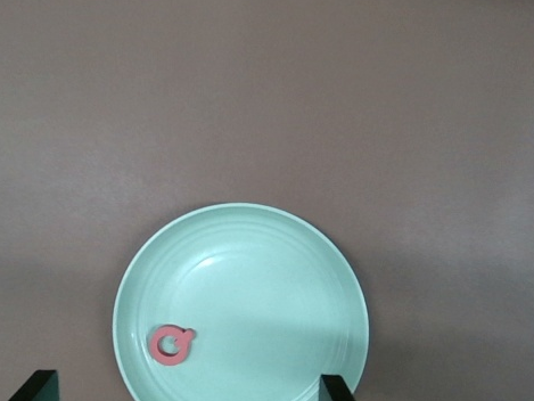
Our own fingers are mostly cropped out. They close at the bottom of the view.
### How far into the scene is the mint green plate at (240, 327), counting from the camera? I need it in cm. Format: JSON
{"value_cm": 36.6}

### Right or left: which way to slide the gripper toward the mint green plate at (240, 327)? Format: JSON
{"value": "right"}

